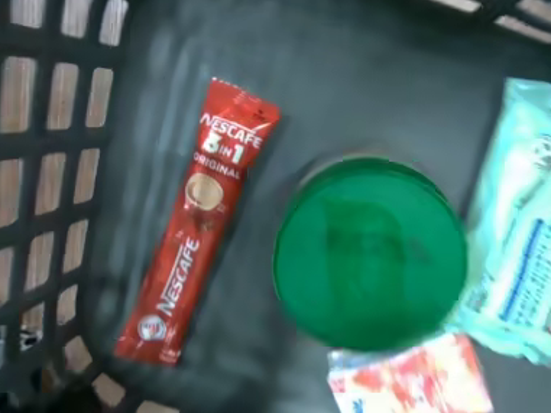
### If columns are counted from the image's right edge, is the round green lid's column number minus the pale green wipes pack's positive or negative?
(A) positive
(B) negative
(A)

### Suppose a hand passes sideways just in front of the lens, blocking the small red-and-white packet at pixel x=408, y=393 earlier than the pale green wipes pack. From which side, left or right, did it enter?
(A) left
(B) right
(A)

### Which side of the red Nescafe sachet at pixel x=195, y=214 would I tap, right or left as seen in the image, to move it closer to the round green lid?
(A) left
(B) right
(A)

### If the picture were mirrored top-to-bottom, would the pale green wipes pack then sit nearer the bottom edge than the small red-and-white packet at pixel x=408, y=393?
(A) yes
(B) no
(A)

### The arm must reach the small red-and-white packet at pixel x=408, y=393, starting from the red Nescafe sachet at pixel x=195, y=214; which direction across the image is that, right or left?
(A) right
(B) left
(A)

